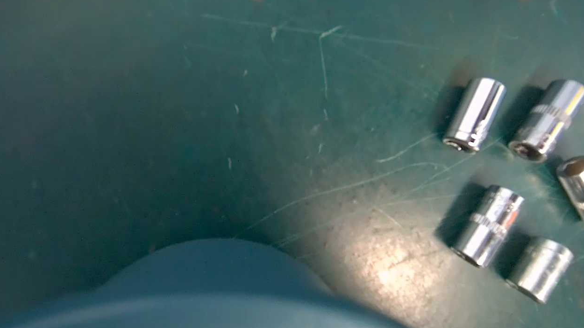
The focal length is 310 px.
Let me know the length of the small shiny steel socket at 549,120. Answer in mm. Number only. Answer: 31
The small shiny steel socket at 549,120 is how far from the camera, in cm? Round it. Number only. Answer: 11
